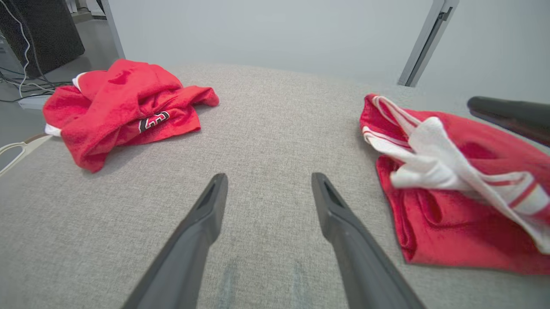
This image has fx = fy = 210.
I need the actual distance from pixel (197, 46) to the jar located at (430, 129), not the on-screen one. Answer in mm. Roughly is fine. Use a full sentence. I can't spot any jar.
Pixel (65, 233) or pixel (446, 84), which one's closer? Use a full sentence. Comparing pixel (446, 84) and pixel (65, 233), the smaller distance from the camera belongs to pixel (65, 233).
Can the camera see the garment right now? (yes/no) Yes
